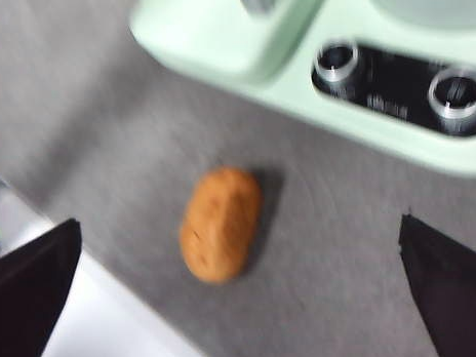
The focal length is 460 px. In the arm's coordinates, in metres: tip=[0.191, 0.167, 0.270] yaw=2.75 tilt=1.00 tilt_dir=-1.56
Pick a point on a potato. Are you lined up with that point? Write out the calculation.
Potato: at (222, 215)
Going straight down, the gripper lands at: (433, 325)
Gap right in the image ≈ -0.127 m
Gap up in the image ≈ 0.077 m
Image right, in the arm's axes = (cos(yaw), sin(yaw)) = (cos(2.75), sin(2.75)) = (-0.924, 0.382)
Image up, in the arm's axes = (-sin(yaw), cos(yaw)) = (-0.382, -0.924)
Move = gap right × image right + gap up × image up = -0.127 × (-0.924, 0.382) + 0.077 × (-0.382, -0.924) = (0.088, -0.120) m
New position = tip + move = (0.191, 0.167) + (0.088, -0.120) = (0.279, 0.047) m
Distance to move = √(0.088² + (-0.120)²) = 0.149 m
Lined up (within 0.02 m)? 0.149 ≥ 0.02, so no
